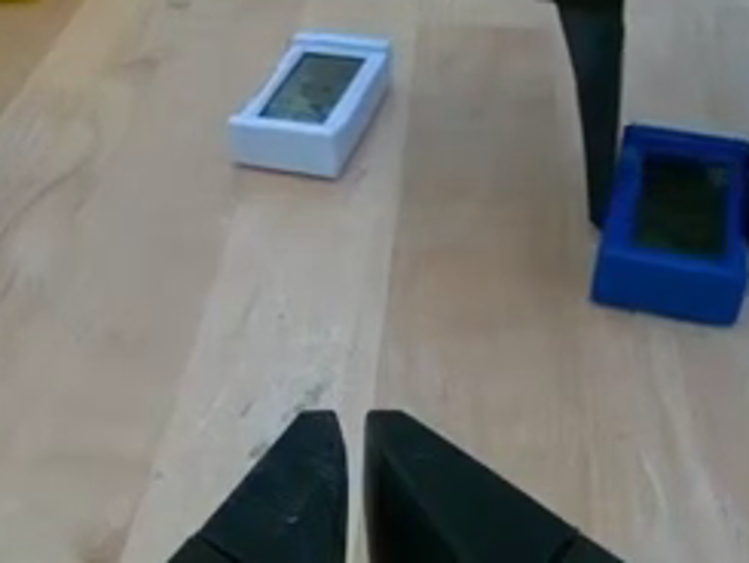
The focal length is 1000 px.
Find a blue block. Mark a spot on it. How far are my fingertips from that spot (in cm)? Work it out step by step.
Where the fingertips would meet: at (344, 446), depth ≈ 11.0 cm
Blue block: at (667, 273), depth ≈ 23.8 cm
Forward = object depth − fingertip depth = 23.8 − 11.0 = 12.8 cm
Right of the fingertips ≈ 9.0 cm
Down from the fingertips ≈ -1.9 cm
Total distance = √(forward² + right² + down²) = √(12.8² + 9.0² + (-1.9)²) = 15.8 cm
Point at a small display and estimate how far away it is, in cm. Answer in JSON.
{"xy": [310, 93], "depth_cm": 31.6}
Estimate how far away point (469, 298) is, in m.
0.255
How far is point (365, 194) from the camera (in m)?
0.295
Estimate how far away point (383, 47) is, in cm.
32.9
